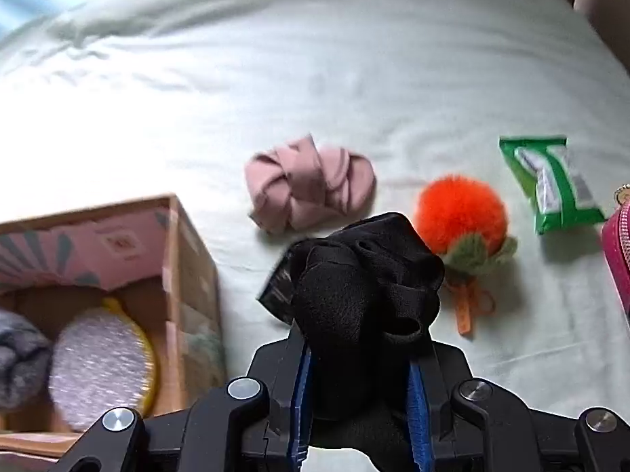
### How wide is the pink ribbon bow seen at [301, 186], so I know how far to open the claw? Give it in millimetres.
74 mm.

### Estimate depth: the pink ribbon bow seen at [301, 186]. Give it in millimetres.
329 mm.

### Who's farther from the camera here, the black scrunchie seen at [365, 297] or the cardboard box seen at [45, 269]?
The cardboard box.

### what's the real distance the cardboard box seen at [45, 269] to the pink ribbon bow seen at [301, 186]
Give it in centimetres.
23.3 cm.

